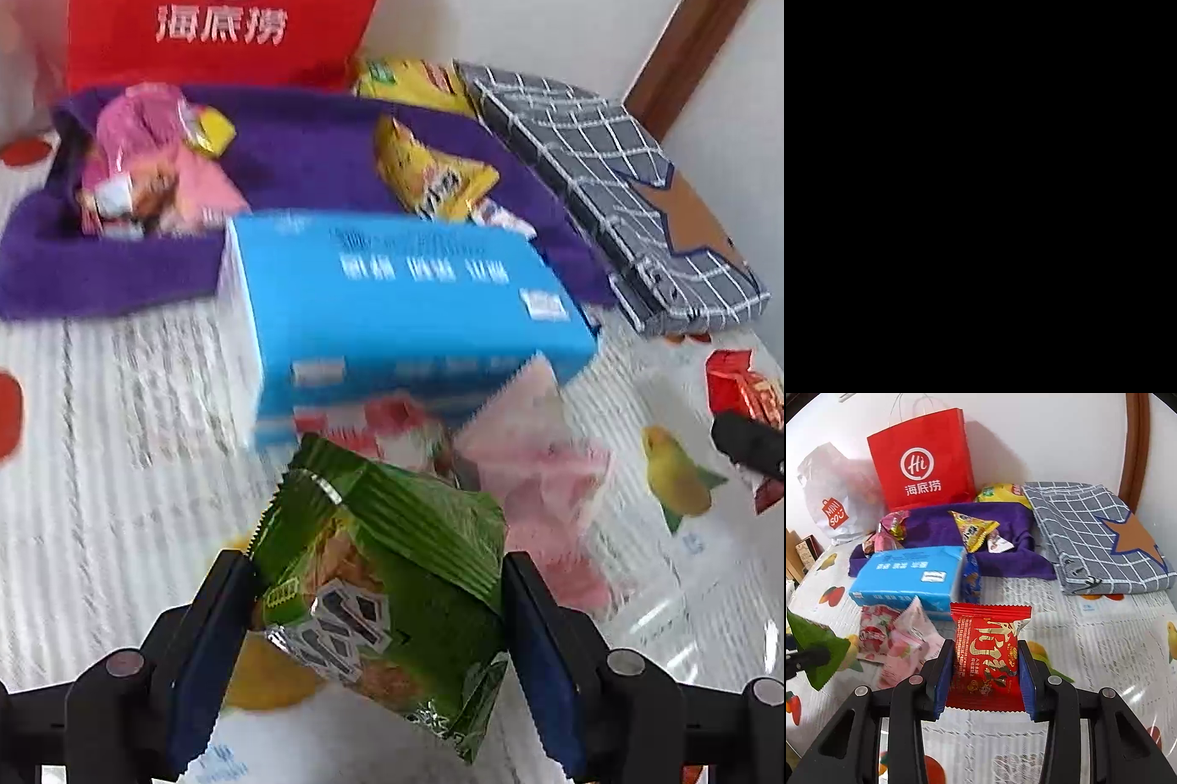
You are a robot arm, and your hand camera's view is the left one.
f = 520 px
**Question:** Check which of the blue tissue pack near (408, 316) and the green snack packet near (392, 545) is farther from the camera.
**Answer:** The blue tissue pack

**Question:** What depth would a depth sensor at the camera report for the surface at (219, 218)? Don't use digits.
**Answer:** Twenty-two centimetres

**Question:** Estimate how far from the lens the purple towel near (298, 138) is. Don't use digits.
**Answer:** Thirty-seven centimetres

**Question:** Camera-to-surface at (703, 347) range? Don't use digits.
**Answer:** Thirty-eight centimetres

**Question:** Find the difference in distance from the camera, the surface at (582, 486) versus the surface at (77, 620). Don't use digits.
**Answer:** Six centimetres

